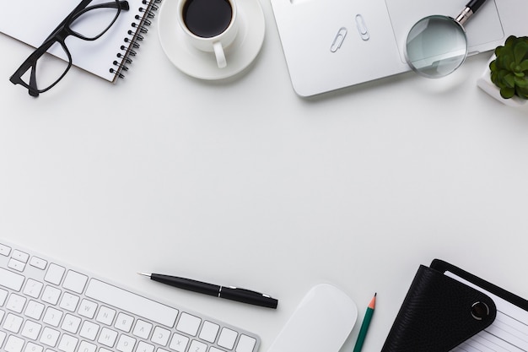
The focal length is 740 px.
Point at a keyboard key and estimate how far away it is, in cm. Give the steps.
Location: (132, 302)
Opposite edges: (88, 286), (175, 319)
Span in pixels = √((175 − 88)² + (319 − 286)²) = 93 px
Physical span ≈ 9.0 cm
Depth = focal length × physical span / span in pixels = 740 × 9.0 / 93 = 71.6 cm
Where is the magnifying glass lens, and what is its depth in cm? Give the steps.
Location: (436, 46)
Opposite edges: (413, 69), (459, 24)
Span in pixels = √((459 − 413)² + (69 − 24)²) = 64 px
Physical span ≈ 6.2 cm
Depth = focal length × physical span / span in pixels = 740 × 6.2 / 64 = 71.7 cm
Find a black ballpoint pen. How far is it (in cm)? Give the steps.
Location: (217, 289)
Opposite edges: (137, 273), (277, 303)
Span in pixels = √((277 − 137)² + (303 − 273)²) = 143 px
Physical span ≈ 13.7 cm
Depth = focal length × physical span / span in pixels = 740 × 13.7 / 143 = 70.9 cm
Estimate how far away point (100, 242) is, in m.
0.72
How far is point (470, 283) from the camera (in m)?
0.70
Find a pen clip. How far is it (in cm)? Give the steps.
Location: (250, 292)
Opposite edges: (228, 286), (271, 297)
Span in pixels = √((271 − 228)² + (297 − 286)²) = 44 px
Physical span ≈ 4.2 cm
Depth = focal length × physical span / span in pixels = 740 × 4.2 / 44 = 70.6 cm
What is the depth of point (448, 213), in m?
0.72
